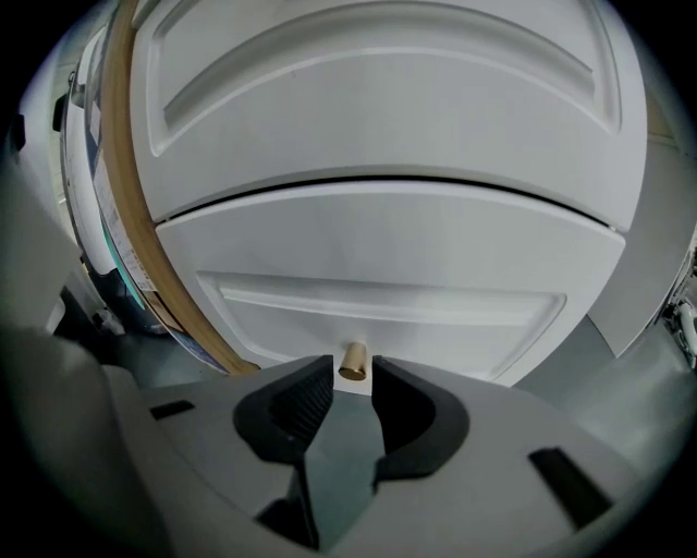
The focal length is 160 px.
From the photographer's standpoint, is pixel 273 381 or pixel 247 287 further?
pixel 247 287

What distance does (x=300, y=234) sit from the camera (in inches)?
2.93

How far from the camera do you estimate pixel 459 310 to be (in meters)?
0.091

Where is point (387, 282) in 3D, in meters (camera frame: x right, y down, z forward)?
(0.019, 0.002, 0.086)

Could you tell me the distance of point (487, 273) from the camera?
0.070 m

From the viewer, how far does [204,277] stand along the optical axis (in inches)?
4.64

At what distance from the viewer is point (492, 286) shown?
0.073 meters

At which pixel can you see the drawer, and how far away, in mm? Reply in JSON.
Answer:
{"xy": [381, 294], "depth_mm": 94}

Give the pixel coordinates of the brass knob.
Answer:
(353, 359)

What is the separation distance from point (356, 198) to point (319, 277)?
0.151 feet

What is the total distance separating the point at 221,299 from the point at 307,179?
139 millimetres

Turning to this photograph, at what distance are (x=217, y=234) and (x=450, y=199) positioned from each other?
0.409 feet

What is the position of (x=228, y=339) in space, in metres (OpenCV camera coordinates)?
(-0.166, 0.081, 0.183)

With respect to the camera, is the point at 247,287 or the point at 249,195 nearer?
the point at 249,195

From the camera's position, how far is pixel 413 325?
104mm

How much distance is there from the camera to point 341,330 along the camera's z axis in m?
0.121

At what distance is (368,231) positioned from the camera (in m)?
0.068

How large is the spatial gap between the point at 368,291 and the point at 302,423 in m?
0.082

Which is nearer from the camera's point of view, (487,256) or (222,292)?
(487,256)
